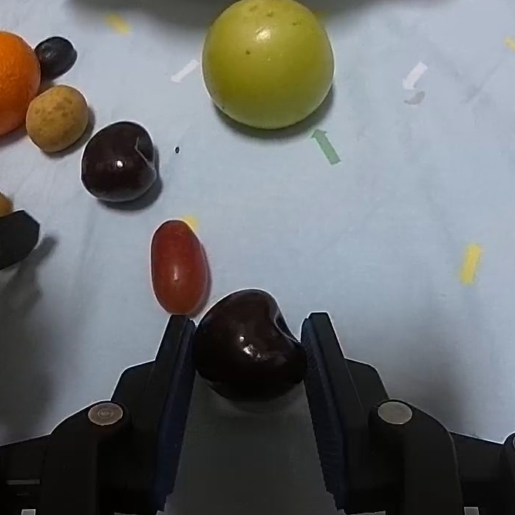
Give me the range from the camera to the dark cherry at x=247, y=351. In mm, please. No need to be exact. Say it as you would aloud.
one hundred two millimetres
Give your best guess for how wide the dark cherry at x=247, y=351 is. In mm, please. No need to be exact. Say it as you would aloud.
twenty-four millimetres
